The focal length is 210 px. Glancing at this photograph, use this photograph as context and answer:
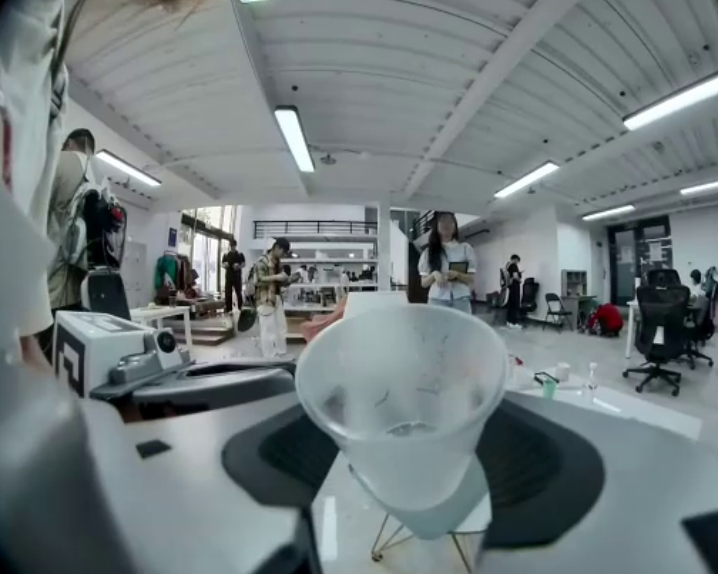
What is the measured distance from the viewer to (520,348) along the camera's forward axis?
9.316 feet

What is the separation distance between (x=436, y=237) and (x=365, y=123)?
1.777 meters

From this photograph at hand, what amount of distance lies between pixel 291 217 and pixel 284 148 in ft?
20.186

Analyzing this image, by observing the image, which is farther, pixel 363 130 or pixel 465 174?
pixel 465 174

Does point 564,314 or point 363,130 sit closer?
point 363,130

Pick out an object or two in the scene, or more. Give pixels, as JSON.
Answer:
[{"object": "cup", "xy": [402, 403]}]

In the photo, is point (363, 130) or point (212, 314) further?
point (212, 314)

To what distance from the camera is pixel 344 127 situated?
7.742ft

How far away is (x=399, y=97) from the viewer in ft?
5.811

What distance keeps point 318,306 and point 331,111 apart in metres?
2.942

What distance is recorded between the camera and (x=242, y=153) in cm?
284.2

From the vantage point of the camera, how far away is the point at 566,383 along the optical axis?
0.834 m

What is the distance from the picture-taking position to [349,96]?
1.821 meters

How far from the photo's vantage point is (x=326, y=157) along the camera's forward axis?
2526 millimetres

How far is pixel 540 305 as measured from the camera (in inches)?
154.49

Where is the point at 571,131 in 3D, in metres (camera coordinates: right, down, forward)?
(2.496, -1.977, 1.449)

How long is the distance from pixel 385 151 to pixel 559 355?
156.44 inches

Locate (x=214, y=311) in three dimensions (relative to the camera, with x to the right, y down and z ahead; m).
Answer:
(-3.970, 0.652, 5.564)
